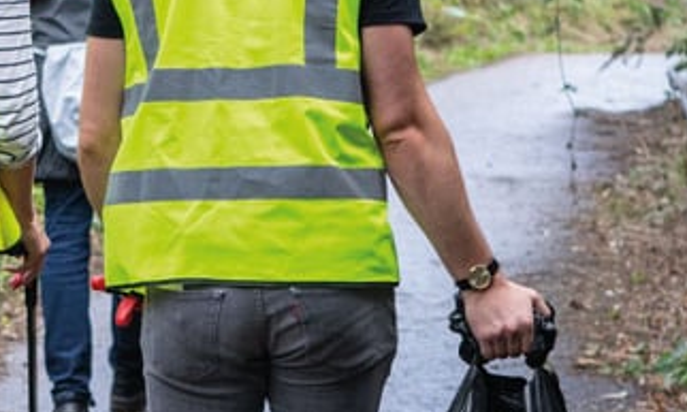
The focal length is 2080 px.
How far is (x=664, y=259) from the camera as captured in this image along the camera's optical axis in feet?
32.4

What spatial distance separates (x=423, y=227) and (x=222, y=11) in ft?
1.69

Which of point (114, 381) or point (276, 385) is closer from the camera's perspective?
point (276, 385)

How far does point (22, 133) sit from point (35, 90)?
114mm

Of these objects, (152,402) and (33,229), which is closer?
(152,402)

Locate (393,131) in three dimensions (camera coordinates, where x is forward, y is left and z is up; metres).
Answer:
(3.57, -0.09, 0.13)

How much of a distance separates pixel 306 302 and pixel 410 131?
34 centimetres

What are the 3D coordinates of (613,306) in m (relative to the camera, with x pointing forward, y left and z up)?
(9.03, -1.16, -0.43)

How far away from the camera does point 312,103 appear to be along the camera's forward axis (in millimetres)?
3515

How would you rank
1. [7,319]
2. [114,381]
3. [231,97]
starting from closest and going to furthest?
[231,97], [114,381], [7,319]

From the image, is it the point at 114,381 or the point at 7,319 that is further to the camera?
the point at 7,319

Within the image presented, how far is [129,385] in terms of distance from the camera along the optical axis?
7002 mm

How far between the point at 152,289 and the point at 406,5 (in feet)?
2.16

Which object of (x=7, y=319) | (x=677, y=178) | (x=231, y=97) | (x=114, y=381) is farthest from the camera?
(x=677, y=178)

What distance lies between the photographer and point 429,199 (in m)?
3.59

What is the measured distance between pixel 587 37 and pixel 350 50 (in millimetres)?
20417

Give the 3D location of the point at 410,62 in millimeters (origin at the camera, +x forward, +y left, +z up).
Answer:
(3581, -115, 245)

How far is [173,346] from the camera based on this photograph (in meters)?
3.58

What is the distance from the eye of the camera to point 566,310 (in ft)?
29.3

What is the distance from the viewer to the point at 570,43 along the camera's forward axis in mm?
22845

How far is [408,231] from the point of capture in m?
10.8

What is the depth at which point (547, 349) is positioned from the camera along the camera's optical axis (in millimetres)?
3659

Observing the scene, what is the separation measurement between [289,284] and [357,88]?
13.9 inches
